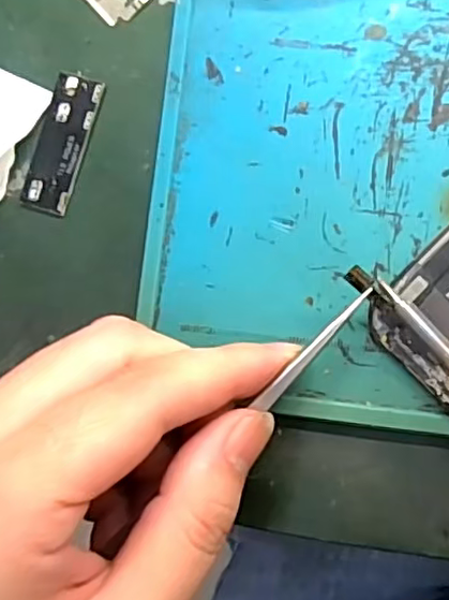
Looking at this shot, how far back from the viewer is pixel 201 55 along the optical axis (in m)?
0.20

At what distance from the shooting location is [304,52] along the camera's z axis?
0.19 metres

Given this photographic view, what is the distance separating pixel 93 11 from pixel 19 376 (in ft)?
0.39

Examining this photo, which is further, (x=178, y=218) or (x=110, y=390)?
(x=178, y=218)

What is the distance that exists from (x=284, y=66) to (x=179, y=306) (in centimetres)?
8.0

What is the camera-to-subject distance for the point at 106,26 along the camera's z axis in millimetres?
208

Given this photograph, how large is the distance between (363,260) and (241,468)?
6.6 centimetres

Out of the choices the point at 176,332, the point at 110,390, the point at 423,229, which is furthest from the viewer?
the point at 176,332

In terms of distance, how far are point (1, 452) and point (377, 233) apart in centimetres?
10.9

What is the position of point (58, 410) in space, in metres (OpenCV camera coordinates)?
(-0.036, 0.024, 0.152)

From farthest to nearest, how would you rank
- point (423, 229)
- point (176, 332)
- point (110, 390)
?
1. point (176, 332)
2. point (423, 229)
3. point (110, 390)

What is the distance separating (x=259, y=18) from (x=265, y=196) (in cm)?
5.6

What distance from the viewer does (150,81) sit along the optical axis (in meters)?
0.20

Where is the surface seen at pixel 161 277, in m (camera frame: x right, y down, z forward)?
(-0.018, -0.007, 0.199)

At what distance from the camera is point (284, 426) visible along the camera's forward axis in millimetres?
190

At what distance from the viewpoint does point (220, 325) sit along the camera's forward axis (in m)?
0.20

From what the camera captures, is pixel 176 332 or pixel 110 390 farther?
pixel 176 332

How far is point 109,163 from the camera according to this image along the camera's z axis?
206mm

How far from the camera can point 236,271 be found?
0.632 feet

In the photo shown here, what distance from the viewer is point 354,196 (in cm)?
18.2

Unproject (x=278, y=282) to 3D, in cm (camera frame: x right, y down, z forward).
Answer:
(1.6, -0.5, 18.9)

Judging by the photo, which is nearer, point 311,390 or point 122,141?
point 311,390

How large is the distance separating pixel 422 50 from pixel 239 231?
3.02 inches
